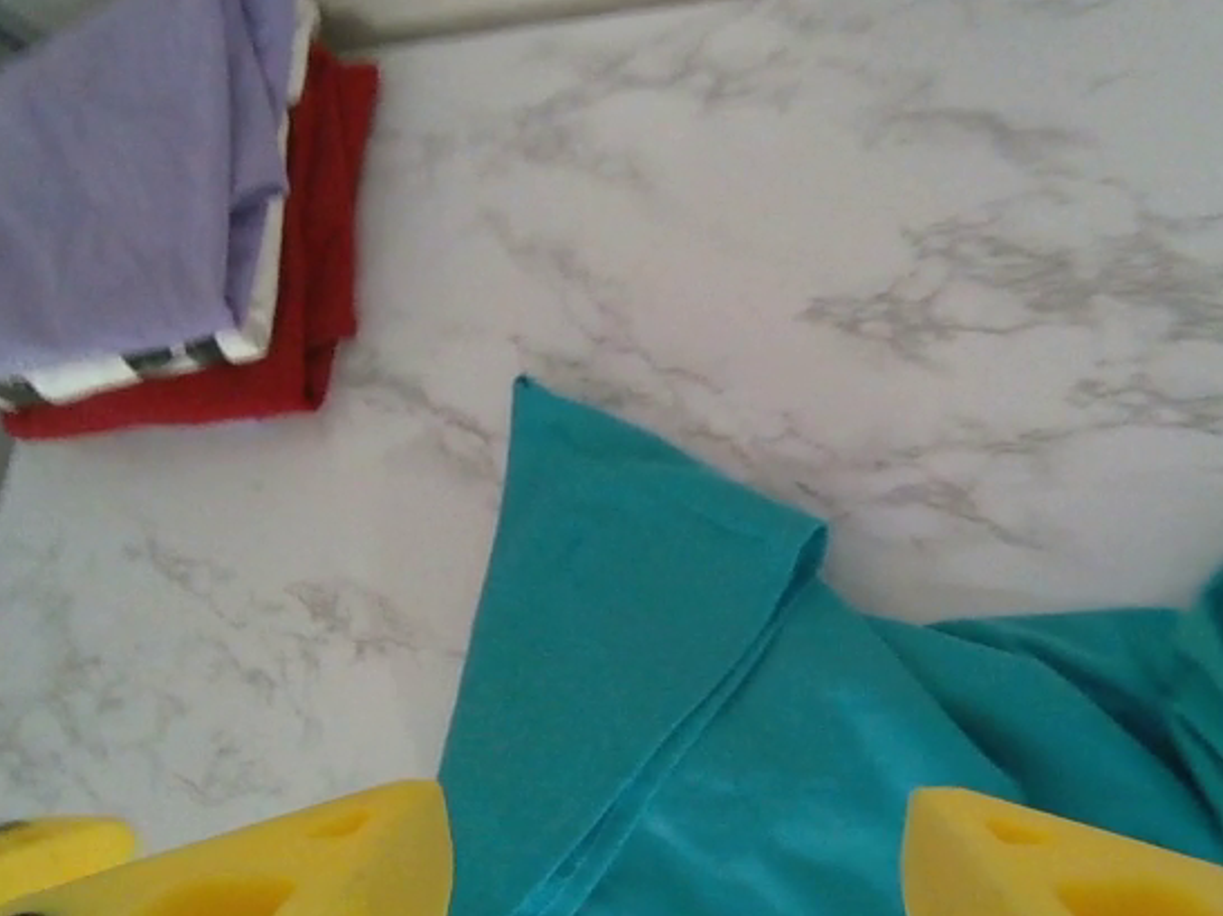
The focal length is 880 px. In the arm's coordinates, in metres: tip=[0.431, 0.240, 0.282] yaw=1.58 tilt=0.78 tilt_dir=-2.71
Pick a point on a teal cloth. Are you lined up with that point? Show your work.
Teal cloth: at (695, 744)
Spot straight below the gripper: (936, 761)
Offset right in the image: about -0.084 m
Offset up in the image: about 0.005 m
Image right, in the arm's axes = (cos(yaw), sin(yaw)) = (cos(1.58), sin(1.58)) = (-0.009, 1.000)
Image up, in the arm's axes = (-sin(yaw), cos(yaw)) = (-1.000, -0.009)
Move = offset right * image right + offset up * image up = -0.084 * (-0.009, 1.000) + 0.005 * (-1.000, -0.009) = (-0.004, -0.084) m
Goal = tip + move = (0.431, 0.240) + (-0.004, -0.084) = (0.427, 0.156) m
Distance to move = sqrt((-0.004)^2 + (-0.084)^2) = 0.084 m
Lined up (within 0.02 m)? 0.084 >= 0.02, so no
